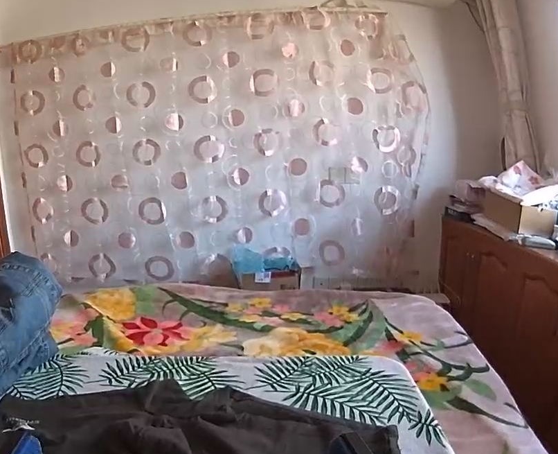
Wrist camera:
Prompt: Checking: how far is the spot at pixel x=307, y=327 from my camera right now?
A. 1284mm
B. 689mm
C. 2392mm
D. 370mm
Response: A.

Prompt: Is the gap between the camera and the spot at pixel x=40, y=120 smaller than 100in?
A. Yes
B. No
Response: A.

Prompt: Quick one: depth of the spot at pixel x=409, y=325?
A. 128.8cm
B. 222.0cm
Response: A.

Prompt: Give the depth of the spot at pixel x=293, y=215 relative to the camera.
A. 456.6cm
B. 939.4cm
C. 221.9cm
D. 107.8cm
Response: C.

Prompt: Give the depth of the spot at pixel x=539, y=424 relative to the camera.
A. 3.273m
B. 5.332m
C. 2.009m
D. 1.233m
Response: D.

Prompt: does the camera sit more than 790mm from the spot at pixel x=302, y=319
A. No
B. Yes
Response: B.

